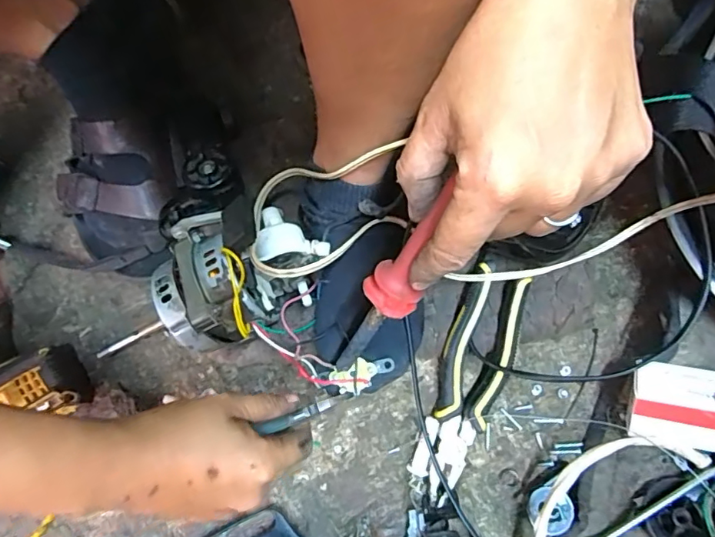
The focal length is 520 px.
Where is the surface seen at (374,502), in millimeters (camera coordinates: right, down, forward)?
(14, 188, 399)

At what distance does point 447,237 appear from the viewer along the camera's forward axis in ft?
0.720

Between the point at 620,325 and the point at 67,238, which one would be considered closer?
the point at 620,325

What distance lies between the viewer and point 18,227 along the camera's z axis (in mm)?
510

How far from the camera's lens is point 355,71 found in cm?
26.9

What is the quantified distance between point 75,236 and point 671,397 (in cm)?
52.5

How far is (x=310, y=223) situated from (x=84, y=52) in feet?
0.704

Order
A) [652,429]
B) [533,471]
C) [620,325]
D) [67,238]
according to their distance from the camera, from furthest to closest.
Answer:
[67,238], [620,325], [533,471], [652,429]

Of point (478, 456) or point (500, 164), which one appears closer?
point (500, 164)

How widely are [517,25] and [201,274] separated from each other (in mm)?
255

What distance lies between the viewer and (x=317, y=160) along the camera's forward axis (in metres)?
0.396

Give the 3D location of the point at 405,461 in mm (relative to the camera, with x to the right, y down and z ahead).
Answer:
(40, 158, 410)

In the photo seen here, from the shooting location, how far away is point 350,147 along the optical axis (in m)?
0.344

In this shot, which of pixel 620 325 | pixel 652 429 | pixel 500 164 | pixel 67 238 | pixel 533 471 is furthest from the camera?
pixel 67 238

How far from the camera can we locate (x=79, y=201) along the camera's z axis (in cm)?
46.7

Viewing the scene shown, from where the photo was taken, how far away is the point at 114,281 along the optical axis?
483mm

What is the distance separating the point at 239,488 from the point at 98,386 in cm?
21.6

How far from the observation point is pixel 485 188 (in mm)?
197

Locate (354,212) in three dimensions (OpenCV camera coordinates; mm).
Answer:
(-1, -38, 377)

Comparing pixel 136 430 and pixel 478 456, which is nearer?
pixel 136 430

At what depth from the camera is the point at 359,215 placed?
0.375 meters

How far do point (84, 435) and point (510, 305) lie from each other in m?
0.303

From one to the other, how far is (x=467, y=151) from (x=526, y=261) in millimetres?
249
